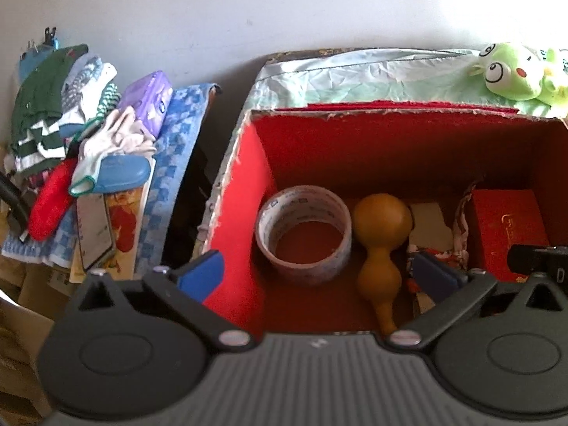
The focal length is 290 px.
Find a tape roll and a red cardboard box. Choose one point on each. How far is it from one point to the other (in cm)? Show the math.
Tape roll: pixel (292, 207), depth ≈ 28.6 cm
Red cardboard box: pixel (502, 219), depth ≈ 24.2 cm
Offset across the image ≈ 20.4 cm
Depth offset = 28.6 - 24.2 = 4.4 cm
Straight-line distance = √(offset across the image² + depth offset²) = √(20.4² + 4.4²) = 20.9 cm
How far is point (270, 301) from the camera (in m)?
0.259
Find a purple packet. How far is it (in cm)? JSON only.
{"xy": [148, 96], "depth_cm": 44.1}
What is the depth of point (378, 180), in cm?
28.3
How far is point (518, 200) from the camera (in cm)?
25.2
